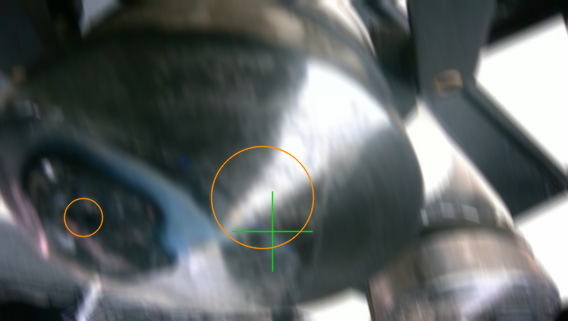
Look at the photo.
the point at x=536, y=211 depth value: 25.7 centimetres
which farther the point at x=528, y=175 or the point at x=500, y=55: the point at x=528, y=175
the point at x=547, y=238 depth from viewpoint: 28.8 centimetres
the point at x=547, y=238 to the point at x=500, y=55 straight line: 23.4 centimetres
